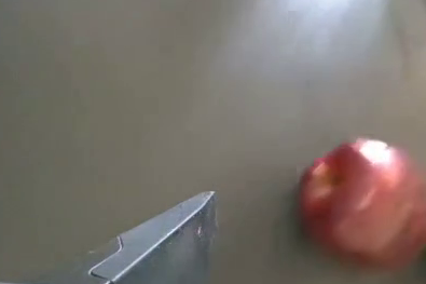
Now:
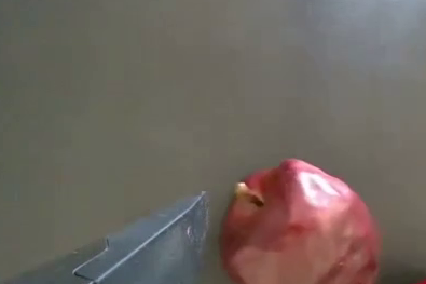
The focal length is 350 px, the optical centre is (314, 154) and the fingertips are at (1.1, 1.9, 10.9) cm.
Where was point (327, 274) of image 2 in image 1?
[398, 230]
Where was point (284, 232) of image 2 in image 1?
[359, 200]
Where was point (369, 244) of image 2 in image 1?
[421, 199]
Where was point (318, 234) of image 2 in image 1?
[386, 198]
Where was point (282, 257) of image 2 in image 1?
[361, 220]
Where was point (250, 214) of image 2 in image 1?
[331, 187]
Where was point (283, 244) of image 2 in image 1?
[360, 209]
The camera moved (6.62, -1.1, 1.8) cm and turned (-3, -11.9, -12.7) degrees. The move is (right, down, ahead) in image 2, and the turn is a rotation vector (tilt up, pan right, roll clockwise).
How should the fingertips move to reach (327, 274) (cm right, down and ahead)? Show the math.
Same point in image 1: (398, 230)
Lens distortion: small
With the camera's turn undone = (398, 230) rotated by (3, 11.9, 12.7) degrees = (459, 242)
Shift in x = 459 - 327 = 132 px
Pixels from centre = 459 - 314 = 145 px
Depth = (focal length · move right - pixels from centre · move ahead) / shift = (350 · 6.62 - 145 · 1.8) / 132 = (2317 - 261) / 132 = 2056 / 132 = 15.6 cm
Right of the camera = (x - centre x) · depth / focal length = (327 - 314) · 15.6 / 350 = 0.6 cm
Down from the camera = (y - centre y) · depth / focal length = (274 - 154) · 15.6 / 350 = 5.3 cm
Offset = (right, down, depth) - fingertips = (0.6, 5.3, 15.6) - (1.1, 1.9, 10.9) = (-0.5, 3.4, 4.7) cm
Between the fingers? no
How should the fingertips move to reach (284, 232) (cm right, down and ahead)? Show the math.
Same point in image 1: (359, 200)
Lens distortion: small
With the camera's turn undone = (359, 200) rotated by (3, 11.9, 12.7) degrees = (425, 201)
Shift in x = 425 - 284 = 141 px
Pixels from centre = 425 - 314 = 111 px
Depth = (focal length · move right - pixels from centre · move ahead) / shift = (350 · 6.62 - 111 · 1.8) / 141 = (2317 - 199.8) / 141 = 2117.2 / 141 = 15.0 cm
Right of the camera = (x - centre x) · depth / focal length = (284 - 314) · 15.0 / 350 = -1.3 cm
Down from the camera = (y - centre y) · depth / focal length = (232 - 154) · 15.0 / 350 = 3.3 cm
Offset = (right, down, depth) - fingertips = (-1.3, 3.3, 15.0) - (1.1, 1.9, 10.9) = (-2.4, 1.4, 4.1) cm
Between the fingers? no
